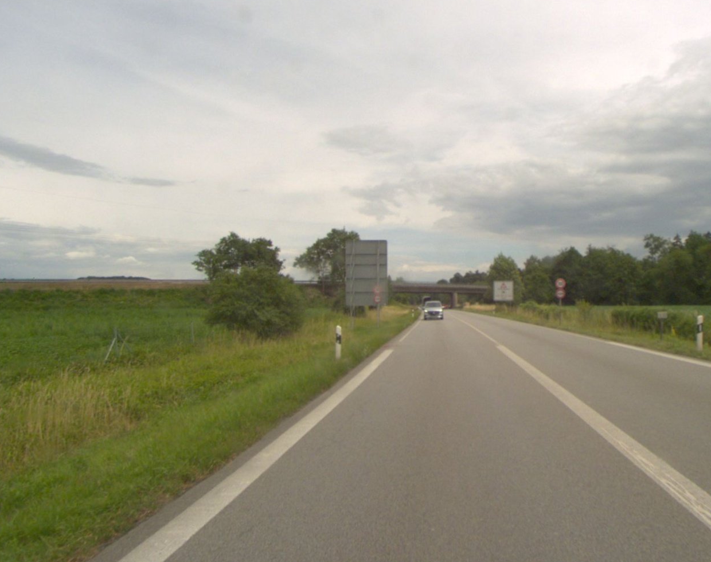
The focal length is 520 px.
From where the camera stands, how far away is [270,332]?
26.1 metres

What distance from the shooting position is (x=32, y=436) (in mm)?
8431

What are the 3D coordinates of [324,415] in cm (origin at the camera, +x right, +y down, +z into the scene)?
(-42, 216, 848)

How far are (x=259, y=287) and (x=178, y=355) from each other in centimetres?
894

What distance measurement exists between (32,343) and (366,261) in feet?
66.5

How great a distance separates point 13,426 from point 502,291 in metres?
64.9

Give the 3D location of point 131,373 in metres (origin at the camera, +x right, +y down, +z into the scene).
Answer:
(-5.55, 2.41, 14.53)

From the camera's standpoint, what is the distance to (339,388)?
35.2 ft

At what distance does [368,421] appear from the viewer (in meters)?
7.58

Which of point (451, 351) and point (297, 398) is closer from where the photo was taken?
point (297, 398)

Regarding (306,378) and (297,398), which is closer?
(297,398)

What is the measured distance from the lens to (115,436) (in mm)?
9439

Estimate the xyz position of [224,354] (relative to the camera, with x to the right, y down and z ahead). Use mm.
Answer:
(-4791, 2874, 21178)

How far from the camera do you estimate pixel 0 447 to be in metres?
7.71

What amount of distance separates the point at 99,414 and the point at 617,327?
24945 mm

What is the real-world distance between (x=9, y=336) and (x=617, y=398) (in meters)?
31.3

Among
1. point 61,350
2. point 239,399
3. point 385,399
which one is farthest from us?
point 61,350

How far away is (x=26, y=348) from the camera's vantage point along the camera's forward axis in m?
23.9

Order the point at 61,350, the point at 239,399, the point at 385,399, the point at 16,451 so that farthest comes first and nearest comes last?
the point at 61,350 > the point at 239,399 > the point at 385,399 > the point at 16,451

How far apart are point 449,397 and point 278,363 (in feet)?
31.8

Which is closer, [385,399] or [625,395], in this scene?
[625,395]

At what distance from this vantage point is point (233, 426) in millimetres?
6980

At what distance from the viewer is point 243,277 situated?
89.1 feet
